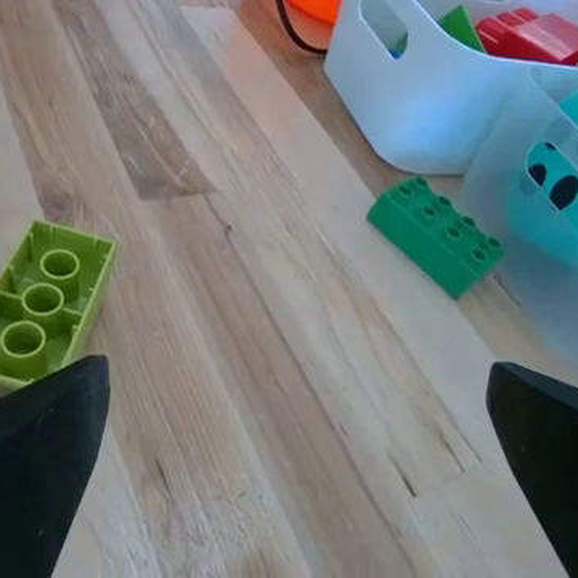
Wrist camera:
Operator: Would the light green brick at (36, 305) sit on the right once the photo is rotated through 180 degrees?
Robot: yes
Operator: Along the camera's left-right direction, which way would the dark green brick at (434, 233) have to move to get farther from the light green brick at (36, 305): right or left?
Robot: right
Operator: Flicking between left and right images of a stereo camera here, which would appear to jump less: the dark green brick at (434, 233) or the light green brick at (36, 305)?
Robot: the dark green brick
